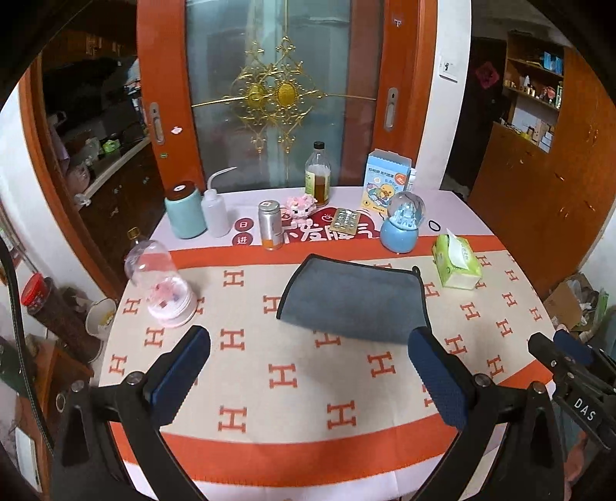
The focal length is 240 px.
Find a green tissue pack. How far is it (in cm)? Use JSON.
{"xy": [458, 266], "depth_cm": 46.5}
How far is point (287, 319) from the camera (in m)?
0.420
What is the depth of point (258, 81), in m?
0.567
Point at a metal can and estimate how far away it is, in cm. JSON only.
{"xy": [270, 216], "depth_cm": 51.6}
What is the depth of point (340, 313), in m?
0.445
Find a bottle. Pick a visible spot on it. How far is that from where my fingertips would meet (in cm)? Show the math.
Where the fingertips would meet: pixel (306, 323), depth ≈ 13.1 cm
Bottle: pixel (317, 166), depth ≈ 63.2 cm
Ahead = object depth − fingertip depth = 63.2 − 13.1 = 50.1 cm
Right of the fingertips ≈ 3.2 cm
Down from the fingertips ≈ -30.2 cm
Total distance = √(ahead² + right² + down²) = √(50.1² + 3.2² + (-30.2)²) = 58.6 cm
